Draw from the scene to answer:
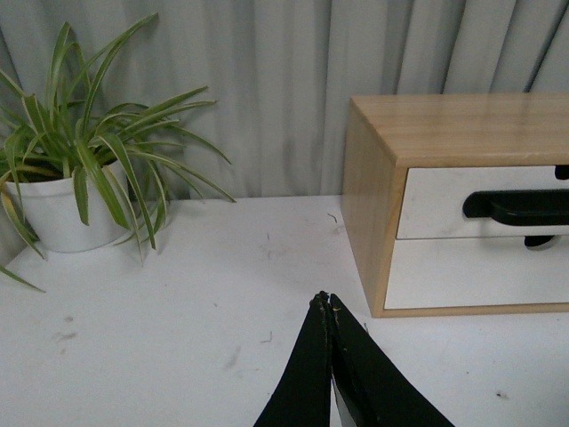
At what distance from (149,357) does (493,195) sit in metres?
0.395

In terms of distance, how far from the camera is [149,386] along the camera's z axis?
36.0cm

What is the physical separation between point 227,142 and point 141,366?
398 millimetres

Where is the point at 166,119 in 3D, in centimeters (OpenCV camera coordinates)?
(-19.8, -16.6, 59.5)

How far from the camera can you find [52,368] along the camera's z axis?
378mm

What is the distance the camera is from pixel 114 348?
1.312 ft

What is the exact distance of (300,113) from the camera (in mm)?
613

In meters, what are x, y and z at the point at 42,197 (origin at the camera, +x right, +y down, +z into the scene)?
(-0.330, -0.029, 0.478)

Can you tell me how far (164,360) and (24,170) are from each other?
1.069ft

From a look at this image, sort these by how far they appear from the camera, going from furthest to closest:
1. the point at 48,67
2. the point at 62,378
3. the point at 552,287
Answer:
1. the point at 48,67
2. the point at 552,287
3. the point at 62,378

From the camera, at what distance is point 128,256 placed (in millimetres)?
545

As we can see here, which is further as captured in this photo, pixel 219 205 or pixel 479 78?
pixel 219 205

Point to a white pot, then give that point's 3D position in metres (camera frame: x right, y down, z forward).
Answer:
(58, 214), at (-0.322, -0.005, 0.501)

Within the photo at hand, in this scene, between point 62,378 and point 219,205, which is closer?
point 62,378

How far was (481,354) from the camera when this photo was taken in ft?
1.260

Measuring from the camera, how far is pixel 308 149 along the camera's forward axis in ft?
2.143

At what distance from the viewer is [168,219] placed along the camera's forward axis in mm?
638

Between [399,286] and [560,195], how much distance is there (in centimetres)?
17.9
